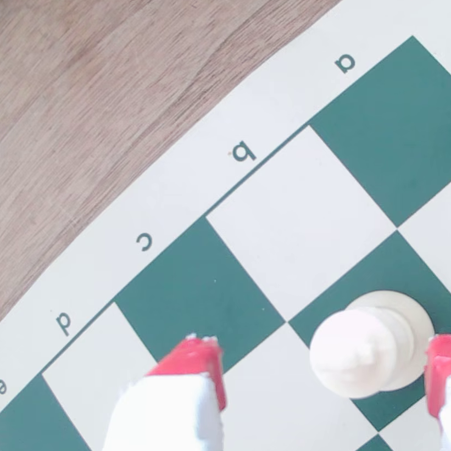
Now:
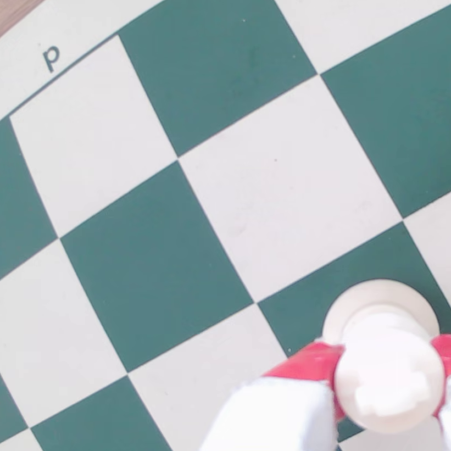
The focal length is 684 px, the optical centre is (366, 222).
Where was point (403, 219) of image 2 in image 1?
[379, 431]
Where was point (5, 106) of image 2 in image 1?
[35, 364]
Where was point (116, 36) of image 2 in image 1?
[113, 303]
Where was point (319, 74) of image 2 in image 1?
[287, 321]
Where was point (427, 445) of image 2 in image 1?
out of view
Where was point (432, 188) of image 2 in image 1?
[398, 403]
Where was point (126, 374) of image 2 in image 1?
out of view
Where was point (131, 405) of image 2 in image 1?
out of view
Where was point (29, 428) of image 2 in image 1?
out of view
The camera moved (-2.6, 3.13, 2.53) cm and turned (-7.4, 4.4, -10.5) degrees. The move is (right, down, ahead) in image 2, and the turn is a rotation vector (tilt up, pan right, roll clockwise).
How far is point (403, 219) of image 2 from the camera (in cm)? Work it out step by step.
Same point in image 1: (379, 431)
Lens distortion: too large to triangulate
Estimated depth ≈ 14.8 cm
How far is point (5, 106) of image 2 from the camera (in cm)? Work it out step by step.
Same point in image 1: (35, 364)
Lens distortion: too large to triangulate
Estimated depth ≈ 15.4 cm
